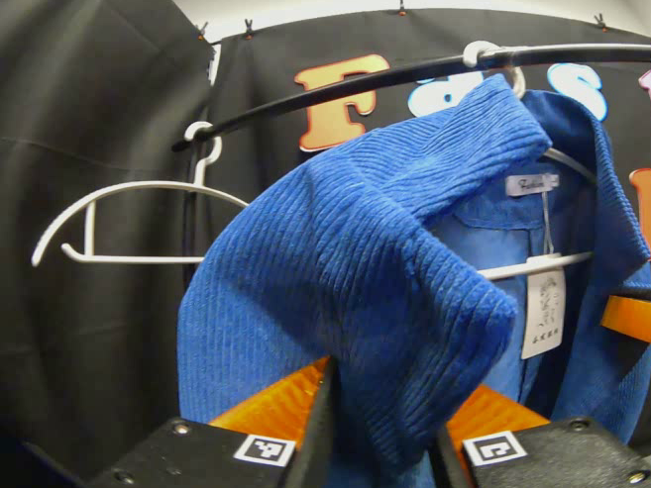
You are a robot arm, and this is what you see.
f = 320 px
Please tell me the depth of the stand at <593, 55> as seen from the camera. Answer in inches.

approximately 5.0 in

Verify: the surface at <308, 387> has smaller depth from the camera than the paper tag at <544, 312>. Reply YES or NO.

YES

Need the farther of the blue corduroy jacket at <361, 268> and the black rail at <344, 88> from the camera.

the black rail

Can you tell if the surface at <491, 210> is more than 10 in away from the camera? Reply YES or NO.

NO

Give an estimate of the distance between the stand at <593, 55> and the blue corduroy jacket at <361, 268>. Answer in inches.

approximately 9.7 in

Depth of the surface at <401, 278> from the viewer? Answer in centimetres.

approximately 9.2 cm

